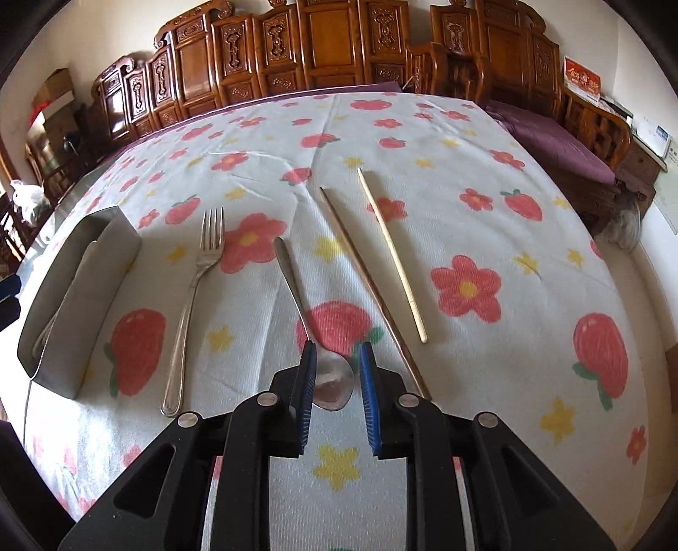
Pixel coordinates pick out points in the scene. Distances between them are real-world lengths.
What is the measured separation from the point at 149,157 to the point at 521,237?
2.233 feet

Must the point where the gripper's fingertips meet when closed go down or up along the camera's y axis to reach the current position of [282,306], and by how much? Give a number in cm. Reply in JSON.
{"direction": "up", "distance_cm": 2.3}

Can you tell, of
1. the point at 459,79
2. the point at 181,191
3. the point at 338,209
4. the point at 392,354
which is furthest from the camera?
the point at 459,79

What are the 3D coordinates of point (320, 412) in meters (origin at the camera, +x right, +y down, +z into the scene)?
(-0.009, 0.069, 0.132)

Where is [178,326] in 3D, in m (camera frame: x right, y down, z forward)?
(-0.121, 0.031, 0.171)

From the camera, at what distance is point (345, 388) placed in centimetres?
13.3

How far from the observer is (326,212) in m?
0.223

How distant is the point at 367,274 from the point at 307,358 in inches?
3.37

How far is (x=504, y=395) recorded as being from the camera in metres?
0.122

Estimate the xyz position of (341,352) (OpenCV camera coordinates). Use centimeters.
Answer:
(0.3, 3.9, 15.1)

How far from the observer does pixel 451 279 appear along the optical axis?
173 mm

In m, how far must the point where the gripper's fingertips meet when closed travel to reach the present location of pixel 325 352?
0.020

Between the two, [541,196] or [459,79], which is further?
[459,79]

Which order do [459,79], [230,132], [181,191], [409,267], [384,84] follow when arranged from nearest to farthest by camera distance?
1. [409,267]
2. [181,191]
3. [230,132]
4. [459,79]
5. [384,84]

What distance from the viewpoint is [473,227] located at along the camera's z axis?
0.200 m

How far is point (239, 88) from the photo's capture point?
0.930 meters

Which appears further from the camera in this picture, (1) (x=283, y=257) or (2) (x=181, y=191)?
(2) (x=181, y=191)

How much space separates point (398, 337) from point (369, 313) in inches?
0.97

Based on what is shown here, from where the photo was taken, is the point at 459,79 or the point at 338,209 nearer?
the point at 338,209

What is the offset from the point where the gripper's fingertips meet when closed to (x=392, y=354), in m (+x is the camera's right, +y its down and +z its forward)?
(0.031, 0.004, 0.018)

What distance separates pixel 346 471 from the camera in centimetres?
11.1

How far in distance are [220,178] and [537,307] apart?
36.2cm

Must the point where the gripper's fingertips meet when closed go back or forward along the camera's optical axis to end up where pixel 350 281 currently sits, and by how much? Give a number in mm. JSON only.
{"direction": "forward", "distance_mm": 50}

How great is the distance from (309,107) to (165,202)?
330mm

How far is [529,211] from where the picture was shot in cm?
20.9

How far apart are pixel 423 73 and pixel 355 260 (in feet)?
2.582

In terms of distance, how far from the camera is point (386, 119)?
35.3 centimetres
